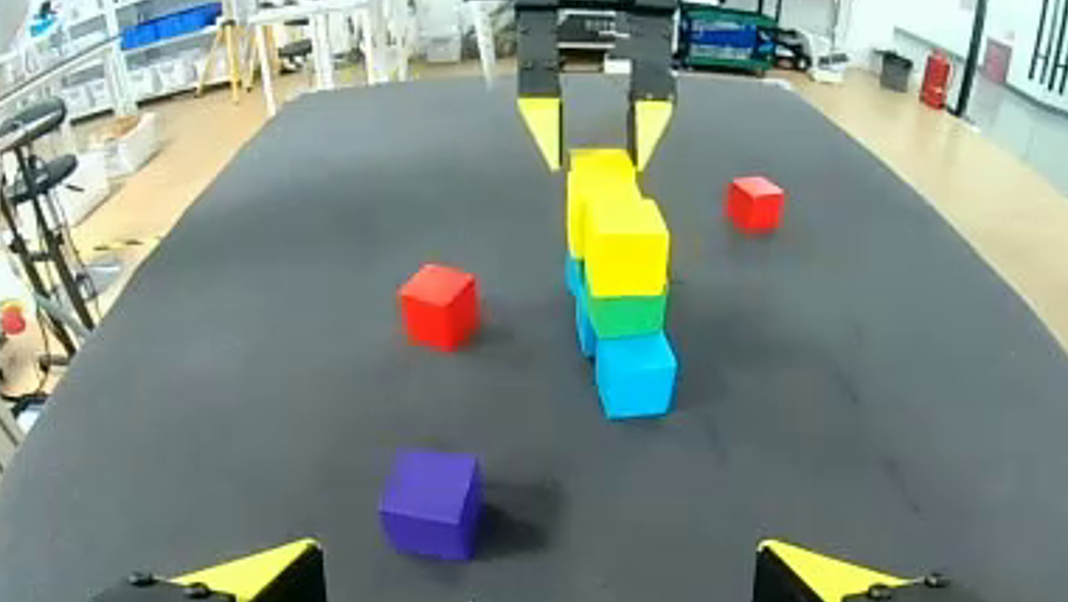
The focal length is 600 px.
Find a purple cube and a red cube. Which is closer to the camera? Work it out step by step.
Purple cube: at (434, 499), depth ~ 20.0 cm
Red cube: at (437, 305), depth ~ 28.8 cm
Compare the depths: 20.0 < 28.8
Closer to the camera: purple cube
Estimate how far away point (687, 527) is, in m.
0.226
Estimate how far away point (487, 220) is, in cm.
41.4
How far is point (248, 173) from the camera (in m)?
0.499
